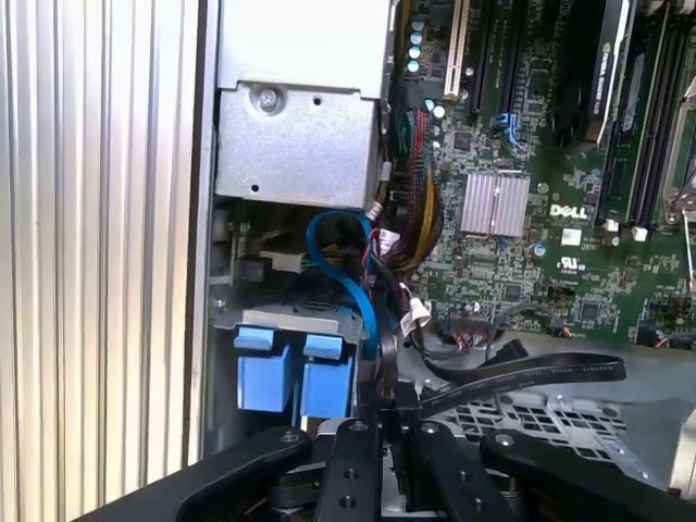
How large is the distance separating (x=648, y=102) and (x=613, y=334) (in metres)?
0.162

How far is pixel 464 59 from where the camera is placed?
29.0 cm

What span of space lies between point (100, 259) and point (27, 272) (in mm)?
66

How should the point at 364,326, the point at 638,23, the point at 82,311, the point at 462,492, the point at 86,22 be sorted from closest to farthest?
the point at 462,492, the point at 364,326, the point at 638,23, the point at 86,22, the point at 82,311

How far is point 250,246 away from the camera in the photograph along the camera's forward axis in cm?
21.8

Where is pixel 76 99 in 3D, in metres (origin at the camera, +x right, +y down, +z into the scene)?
(-0.219, -0.134, 0.342)

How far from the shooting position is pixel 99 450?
1.261 ft

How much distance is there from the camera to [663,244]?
0.997 feet

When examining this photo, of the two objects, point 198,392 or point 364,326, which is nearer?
point 198,392

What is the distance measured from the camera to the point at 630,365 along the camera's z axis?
0.332 m

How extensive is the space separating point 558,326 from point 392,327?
14.8 centimetres

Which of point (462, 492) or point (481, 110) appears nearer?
point (462, 492)

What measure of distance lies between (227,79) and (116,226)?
0.238m

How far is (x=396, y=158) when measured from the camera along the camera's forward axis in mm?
307

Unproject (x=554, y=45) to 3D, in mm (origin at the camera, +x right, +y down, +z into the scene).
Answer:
(139, -150, 289)

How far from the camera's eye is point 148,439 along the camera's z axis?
379 millimetres

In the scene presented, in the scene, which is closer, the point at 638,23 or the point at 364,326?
the point at 364,326

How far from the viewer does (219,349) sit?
21.1cm

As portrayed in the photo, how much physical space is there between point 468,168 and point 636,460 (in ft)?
0.724

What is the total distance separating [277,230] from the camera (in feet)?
0.796

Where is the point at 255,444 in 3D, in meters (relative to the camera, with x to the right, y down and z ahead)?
(-0.023, 0.044, 0.106)

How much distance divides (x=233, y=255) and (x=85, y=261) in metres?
0.229

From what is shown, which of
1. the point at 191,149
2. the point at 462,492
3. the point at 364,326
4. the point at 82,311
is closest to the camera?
the point at 462,492
